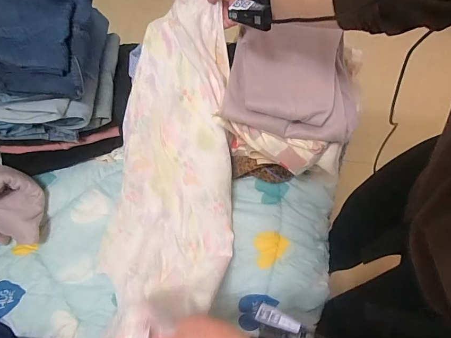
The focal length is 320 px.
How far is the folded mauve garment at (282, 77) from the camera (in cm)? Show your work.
Opposite edges: (222, 104), (357, 104)
Actual size ≈ 25.0 cm
Size in the image = 357 - 222 = 135 px
Depth = focal length * actual size / size in the image = 320 * 25.0 / 135 = 59.3 cm
